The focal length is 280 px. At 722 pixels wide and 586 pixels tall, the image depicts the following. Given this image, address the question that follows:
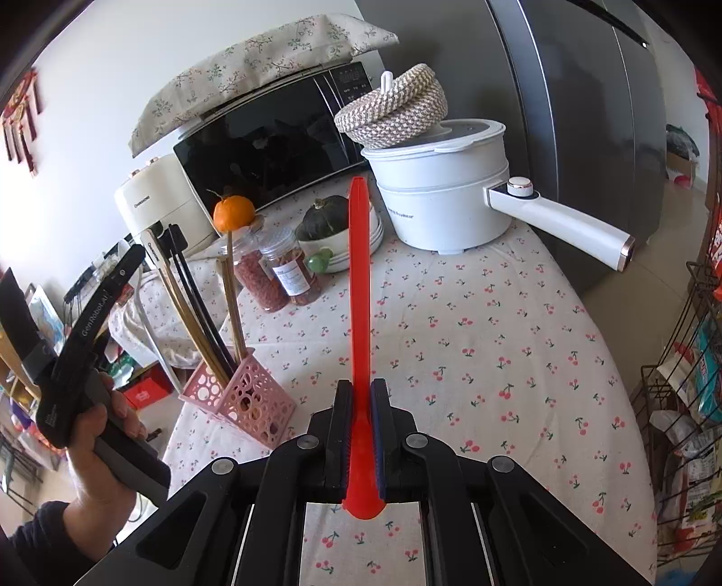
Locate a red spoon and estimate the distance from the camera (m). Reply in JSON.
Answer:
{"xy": [359, 288], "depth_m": 0.104}

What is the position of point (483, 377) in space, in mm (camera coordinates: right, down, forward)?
(123, 61, 261)

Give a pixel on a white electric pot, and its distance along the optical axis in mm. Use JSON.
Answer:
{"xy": [441, 193], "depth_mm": 334}

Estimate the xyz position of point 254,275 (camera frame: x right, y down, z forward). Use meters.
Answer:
(-0.172, -0.066, 0.413)

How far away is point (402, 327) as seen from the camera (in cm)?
34.7

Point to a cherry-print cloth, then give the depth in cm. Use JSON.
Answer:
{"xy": [473, 351], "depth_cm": 28.6}

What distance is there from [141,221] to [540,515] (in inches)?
32.17

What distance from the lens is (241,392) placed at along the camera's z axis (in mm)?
243

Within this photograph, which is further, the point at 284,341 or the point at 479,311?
the point at 284,341

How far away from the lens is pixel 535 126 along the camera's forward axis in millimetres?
324

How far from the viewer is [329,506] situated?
214mm

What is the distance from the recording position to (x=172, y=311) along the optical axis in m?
0.617

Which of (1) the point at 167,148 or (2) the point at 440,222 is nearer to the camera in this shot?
(2) the point at 440,222

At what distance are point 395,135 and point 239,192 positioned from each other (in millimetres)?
381

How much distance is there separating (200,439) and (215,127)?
1.889 feet

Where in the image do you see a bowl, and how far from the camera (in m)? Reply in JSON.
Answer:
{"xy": [331, 245], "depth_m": 0.428}

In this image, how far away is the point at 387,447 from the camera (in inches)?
2.96

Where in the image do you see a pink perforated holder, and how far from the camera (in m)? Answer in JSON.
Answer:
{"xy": [243, 396], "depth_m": 0.243}

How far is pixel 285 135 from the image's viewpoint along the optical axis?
1.577 feet

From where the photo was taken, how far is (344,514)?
0.672 feet

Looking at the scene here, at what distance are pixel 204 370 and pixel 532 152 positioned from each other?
0.612 meters

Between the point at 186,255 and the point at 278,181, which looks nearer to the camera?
the point at 278,181
